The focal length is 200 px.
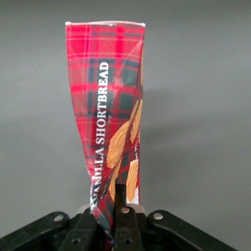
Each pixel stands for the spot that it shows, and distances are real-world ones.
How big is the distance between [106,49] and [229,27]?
14.93 inches

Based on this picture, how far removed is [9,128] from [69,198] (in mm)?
179

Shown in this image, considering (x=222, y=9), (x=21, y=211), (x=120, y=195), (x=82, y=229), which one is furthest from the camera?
(x=21, y=211)

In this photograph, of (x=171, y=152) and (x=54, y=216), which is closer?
(x=54, y=216)

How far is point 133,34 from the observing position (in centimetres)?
9.7

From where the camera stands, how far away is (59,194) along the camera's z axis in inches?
15.94

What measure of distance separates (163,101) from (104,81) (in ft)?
1.011

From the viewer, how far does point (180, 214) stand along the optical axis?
16.75 inches

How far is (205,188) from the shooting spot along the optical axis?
42.0 cm

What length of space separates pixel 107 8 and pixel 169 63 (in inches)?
5.88

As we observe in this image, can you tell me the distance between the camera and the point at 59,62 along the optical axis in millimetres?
372

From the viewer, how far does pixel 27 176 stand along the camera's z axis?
398 mm

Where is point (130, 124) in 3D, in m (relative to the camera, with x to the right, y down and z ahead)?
(0.003, -0.001, 0.103)

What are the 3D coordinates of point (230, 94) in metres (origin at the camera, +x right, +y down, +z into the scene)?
(0.208, -0.060, 0.397)

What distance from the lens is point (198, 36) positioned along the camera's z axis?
0.379 m

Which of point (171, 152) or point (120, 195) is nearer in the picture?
point (120, 195)

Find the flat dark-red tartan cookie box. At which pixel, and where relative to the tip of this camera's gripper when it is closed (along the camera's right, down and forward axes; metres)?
(110, 115), offset (0.004, -0.059, -0.066)

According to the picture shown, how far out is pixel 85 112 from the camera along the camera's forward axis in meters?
0.096
